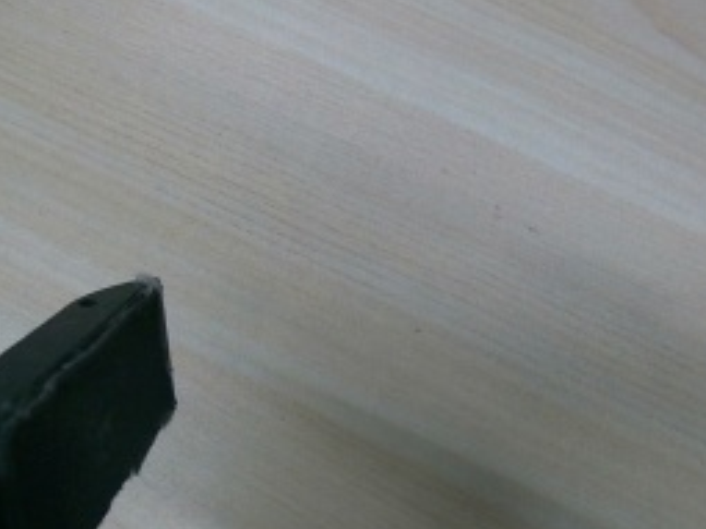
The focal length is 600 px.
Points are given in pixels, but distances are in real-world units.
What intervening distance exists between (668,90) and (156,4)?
144 mm

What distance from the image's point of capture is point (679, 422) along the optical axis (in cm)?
13.7

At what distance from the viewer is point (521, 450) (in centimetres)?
13.7

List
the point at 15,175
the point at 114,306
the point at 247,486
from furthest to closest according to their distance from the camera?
the point at 15,175, the point at 247,486, the point at 114,306

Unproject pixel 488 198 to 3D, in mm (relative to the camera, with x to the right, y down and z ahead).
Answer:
(35, -17, 153)

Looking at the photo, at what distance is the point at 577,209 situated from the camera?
0.496 feet

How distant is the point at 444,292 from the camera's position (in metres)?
0.147

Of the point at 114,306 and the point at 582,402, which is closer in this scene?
the point at 114,306

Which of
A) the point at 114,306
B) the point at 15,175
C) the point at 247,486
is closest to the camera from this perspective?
the point at 114,306

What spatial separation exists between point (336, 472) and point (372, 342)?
0.031 meters

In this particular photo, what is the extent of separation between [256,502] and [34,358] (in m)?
0.081

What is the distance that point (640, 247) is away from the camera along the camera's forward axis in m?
0.148

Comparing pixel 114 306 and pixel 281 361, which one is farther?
pixel 281 361

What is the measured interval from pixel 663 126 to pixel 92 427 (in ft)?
0.500

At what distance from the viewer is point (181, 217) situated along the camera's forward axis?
15.5cm

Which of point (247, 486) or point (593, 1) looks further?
point (593, 1)

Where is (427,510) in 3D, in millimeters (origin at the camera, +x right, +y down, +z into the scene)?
(17, 56, 135)

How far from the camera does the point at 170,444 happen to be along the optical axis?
14.0cm

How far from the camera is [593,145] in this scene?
0.155m

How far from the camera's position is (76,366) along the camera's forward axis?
0.071m

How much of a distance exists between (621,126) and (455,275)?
0.062 meters

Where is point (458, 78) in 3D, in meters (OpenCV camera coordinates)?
(0.029, -0.051, 0.162)

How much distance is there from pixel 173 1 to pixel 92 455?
0.138 meters
